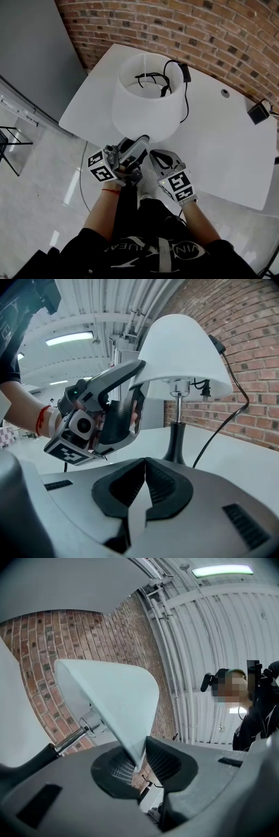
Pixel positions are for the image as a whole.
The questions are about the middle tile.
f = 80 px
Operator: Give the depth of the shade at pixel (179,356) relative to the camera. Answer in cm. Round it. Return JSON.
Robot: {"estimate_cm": 9}
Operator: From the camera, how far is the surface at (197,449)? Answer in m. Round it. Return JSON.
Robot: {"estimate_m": 0.28}
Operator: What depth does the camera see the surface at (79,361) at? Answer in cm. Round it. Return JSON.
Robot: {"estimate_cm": 254}
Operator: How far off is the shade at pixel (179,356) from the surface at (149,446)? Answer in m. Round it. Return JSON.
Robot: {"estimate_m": 0.34}
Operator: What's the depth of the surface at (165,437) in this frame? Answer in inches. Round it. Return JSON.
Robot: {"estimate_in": 18}
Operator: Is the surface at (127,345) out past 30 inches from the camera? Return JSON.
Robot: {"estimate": true}
